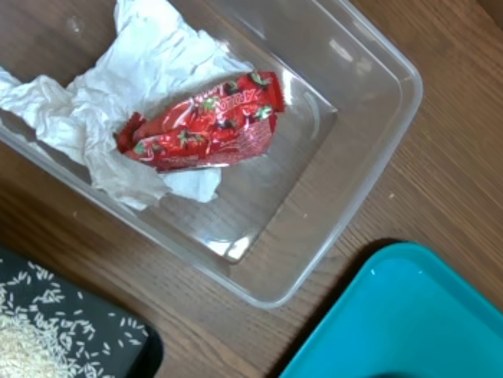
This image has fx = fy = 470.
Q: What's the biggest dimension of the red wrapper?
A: 11.4 cm
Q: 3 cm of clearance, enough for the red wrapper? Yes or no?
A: no
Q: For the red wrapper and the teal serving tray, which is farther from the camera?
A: the teal serving tray
